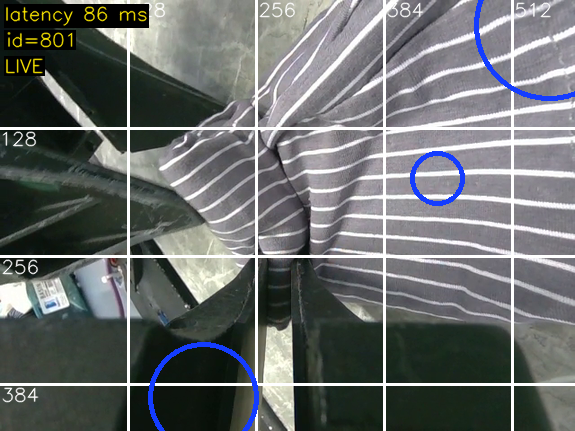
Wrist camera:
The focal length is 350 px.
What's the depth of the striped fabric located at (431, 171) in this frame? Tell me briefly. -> About 9.5 centimetres from the camera.
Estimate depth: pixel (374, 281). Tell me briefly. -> Somewhere near 12.1 centimetres.
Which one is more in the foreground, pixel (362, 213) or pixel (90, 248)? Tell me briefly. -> Pixel (362, 213), I think.
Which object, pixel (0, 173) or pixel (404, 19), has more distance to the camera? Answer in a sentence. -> The farther one is pixel (0, 173).
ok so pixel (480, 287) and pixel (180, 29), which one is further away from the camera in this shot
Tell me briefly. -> Pixel (180, 29).
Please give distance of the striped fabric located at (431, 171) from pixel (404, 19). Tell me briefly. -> About 3.8 centimetres apart.
